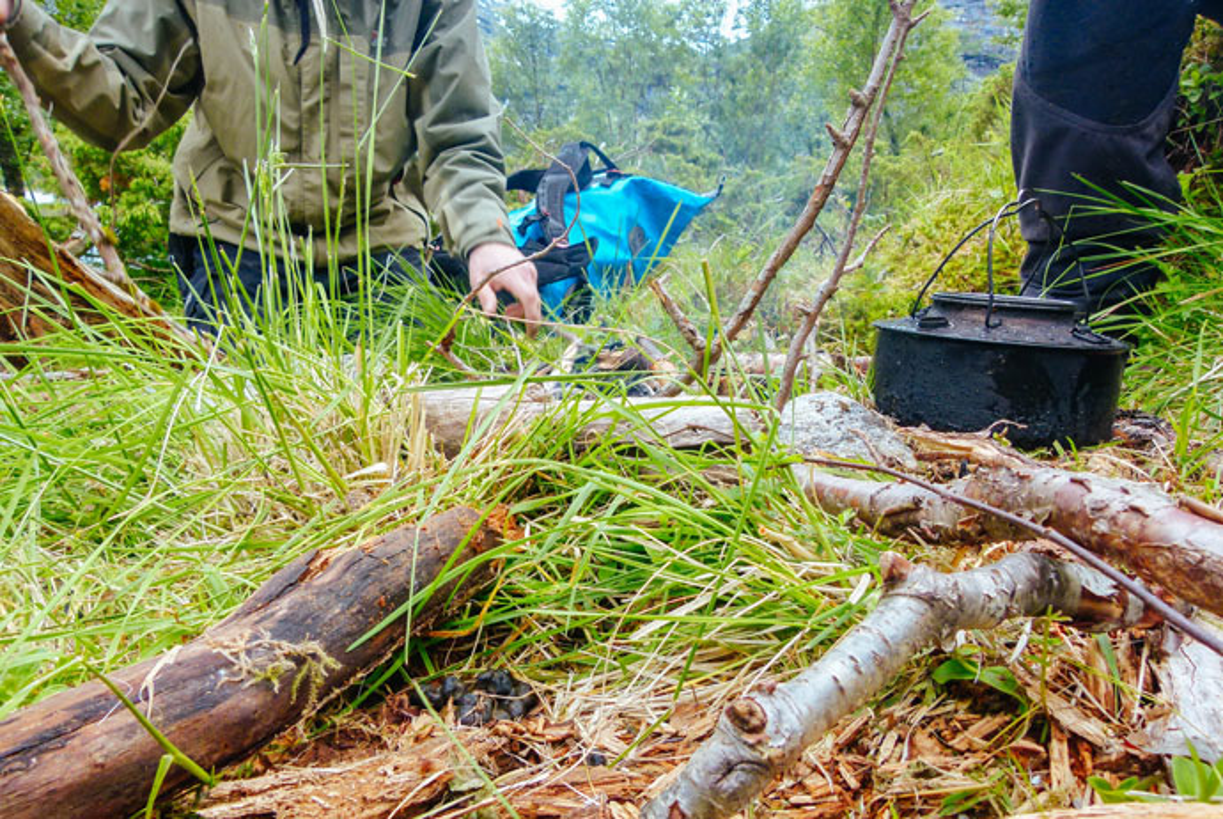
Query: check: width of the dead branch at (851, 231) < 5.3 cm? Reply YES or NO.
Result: YES
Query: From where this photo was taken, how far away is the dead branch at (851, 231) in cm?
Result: 63
